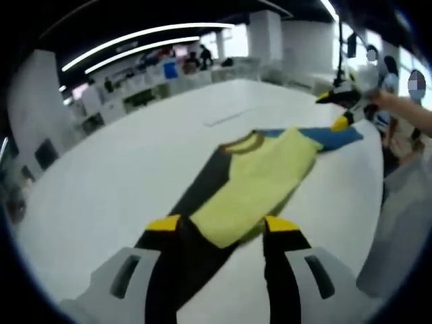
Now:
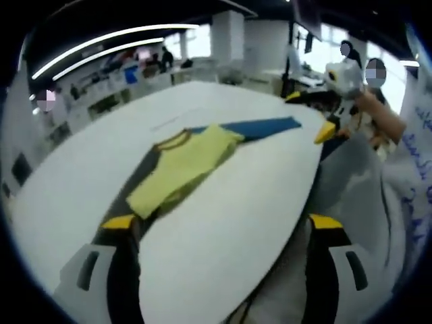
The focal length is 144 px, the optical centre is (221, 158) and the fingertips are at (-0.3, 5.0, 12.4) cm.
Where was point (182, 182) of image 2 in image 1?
[273, 199]
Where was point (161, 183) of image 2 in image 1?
[243, 196]
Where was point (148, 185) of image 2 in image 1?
[224, 198]
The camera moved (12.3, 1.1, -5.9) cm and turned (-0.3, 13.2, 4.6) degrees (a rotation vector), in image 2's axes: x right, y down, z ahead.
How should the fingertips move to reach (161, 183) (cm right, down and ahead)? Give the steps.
In image 1: (243, 196)
Lens distortion: too large to triangulate
Depth by eye ≈ 29.9 cm
Right of the camera ≈ -13.3 cm
Down from the camera ≈ 5.5 cm
Offset = (right, down, depth) − fingertips = (-13.3, 5.5, 29.9) − (-0.3, 5.0, 12.4) = (-13.0, 0.5, 17.5) cm
Would the fingertips close on that exact spot? no
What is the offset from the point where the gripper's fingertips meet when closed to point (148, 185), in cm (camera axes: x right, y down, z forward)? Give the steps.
In image 1: (224, 198)
Lens distortion: too large to triangulate
Depth by eye ≈ 28.7 cm
Right of the camera ≈ -16.3 cm
Down from the camera ≈ 6.1 cm
Offset = (right, down, depth) − fingertips = (-16.3, 6.1, 28.7) − (-0.3, 5.0, 12.4) = (-16.0, 1.1, 16.3) cm
Would the fingertips close on that exact spot? no
